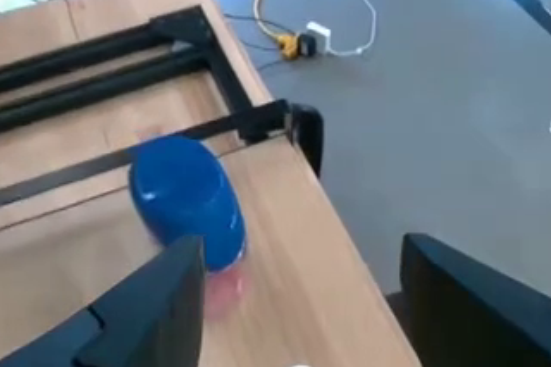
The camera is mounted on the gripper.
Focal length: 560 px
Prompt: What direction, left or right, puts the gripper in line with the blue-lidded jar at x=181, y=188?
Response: Left

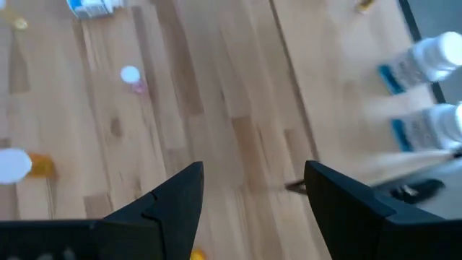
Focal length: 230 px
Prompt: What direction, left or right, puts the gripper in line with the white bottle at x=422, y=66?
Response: Right

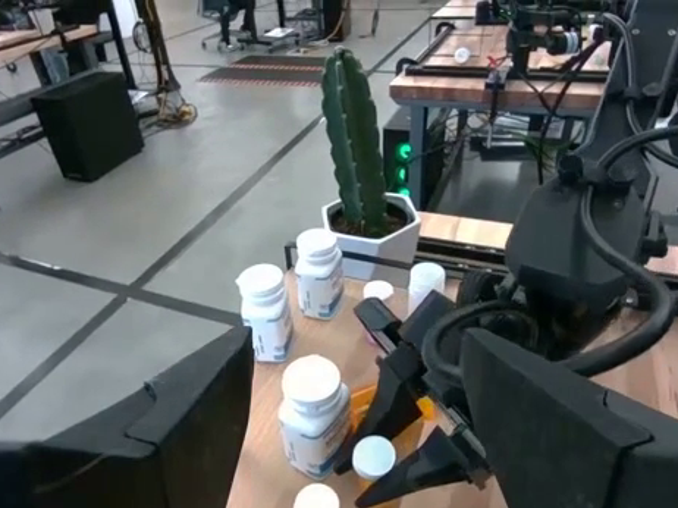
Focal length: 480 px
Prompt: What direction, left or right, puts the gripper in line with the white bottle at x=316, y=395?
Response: Left

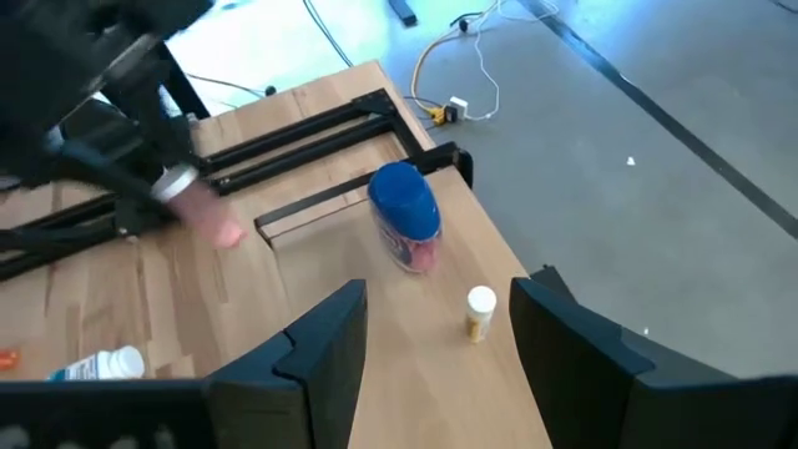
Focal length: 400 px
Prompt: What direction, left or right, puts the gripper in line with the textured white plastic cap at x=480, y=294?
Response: Right

